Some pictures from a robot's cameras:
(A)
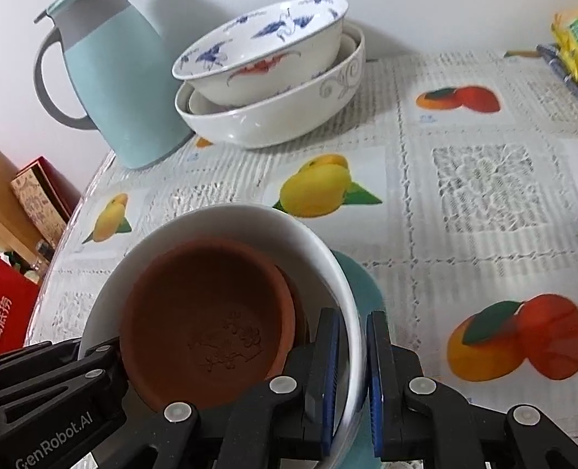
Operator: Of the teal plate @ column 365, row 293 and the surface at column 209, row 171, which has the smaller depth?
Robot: the teal plate @ column 365, row 293
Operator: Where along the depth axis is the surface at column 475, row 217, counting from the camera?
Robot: 20.3 cm
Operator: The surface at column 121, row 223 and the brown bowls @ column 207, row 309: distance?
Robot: 25.0 cm
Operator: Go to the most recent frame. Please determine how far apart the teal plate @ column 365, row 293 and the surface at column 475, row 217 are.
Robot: 10.8 cm
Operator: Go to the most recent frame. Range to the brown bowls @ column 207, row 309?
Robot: 14.2 cm
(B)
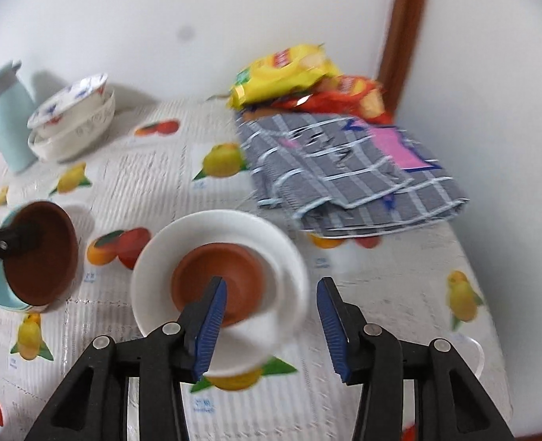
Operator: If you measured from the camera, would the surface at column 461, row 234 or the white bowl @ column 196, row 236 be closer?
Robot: the white bowl @ column 196, row 236
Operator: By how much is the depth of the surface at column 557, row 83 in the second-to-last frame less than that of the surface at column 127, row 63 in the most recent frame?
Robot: 10.1 cm
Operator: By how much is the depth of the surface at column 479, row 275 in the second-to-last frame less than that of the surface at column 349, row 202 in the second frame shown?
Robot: 5.6 cm
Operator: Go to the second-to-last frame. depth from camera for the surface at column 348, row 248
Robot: 22.2 cm
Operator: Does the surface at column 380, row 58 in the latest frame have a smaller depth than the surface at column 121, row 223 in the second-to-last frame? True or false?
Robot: false
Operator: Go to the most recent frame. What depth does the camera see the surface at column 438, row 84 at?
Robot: 34.6 cm
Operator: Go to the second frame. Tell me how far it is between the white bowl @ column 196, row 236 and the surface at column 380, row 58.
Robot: 57.7 cm
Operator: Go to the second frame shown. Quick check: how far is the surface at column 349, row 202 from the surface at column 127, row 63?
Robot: 49.9 cm
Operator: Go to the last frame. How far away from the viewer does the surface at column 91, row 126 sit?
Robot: 29.1 cm
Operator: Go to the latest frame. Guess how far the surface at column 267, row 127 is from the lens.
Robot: 29.4 cm
